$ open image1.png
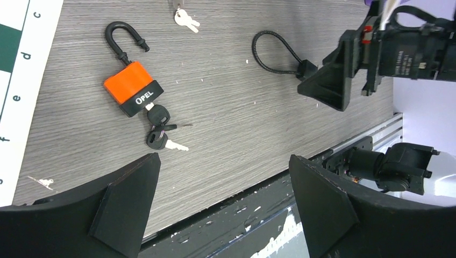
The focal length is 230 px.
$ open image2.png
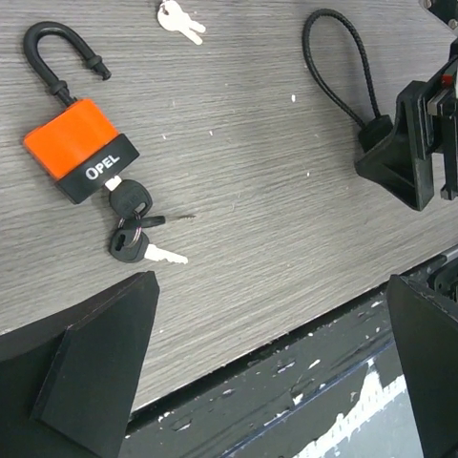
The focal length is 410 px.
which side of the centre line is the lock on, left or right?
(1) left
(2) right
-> 1
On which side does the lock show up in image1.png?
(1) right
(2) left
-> 2
